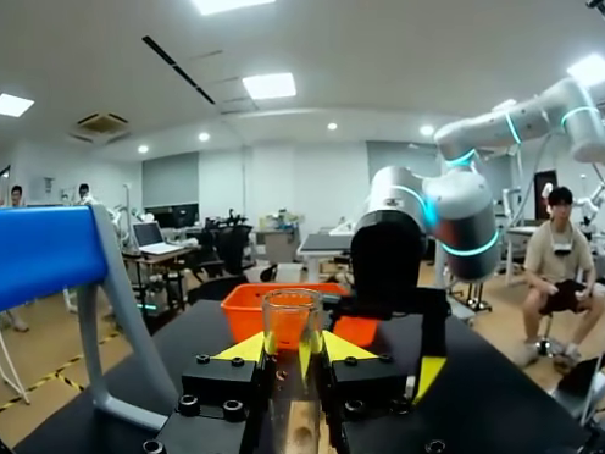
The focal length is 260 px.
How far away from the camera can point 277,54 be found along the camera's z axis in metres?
2.218

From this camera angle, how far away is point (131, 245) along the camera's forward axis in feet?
7.642

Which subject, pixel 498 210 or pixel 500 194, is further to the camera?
pixel 500 194

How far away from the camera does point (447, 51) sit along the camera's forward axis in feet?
6.265

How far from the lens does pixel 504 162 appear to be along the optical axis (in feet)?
15.694

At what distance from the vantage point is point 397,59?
7.370ft

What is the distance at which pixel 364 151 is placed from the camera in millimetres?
5204

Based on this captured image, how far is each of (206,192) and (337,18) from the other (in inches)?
174.36

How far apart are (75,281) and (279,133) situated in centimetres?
486.6

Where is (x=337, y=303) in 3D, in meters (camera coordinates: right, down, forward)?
(0.036, 0.077, 0.254)

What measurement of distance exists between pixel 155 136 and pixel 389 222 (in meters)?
4.744

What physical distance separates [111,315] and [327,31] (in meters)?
3.595

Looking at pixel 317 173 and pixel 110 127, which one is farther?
pixel 317 173

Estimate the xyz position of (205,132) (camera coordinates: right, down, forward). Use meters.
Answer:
(-1.690, -1.685, 4.137)

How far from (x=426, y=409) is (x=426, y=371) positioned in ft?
0.536

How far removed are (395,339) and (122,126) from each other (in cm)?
453.7

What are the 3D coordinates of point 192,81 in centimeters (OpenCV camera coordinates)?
(-127.3, -173.4, 250.2)

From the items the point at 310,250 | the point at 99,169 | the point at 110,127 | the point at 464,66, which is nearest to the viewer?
the point at 310,250

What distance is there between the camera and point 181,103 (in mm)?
3015

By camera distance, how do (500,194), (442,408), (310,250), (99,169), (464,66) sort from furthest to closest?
(500,194)
(99,169)
(464,66)
(310,250)
(442,408)

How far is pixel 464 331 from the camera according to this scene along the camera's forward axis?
445 mm

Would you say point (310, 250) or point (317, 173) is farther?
point (317, 173)

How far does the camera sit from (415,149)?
16.973 feet
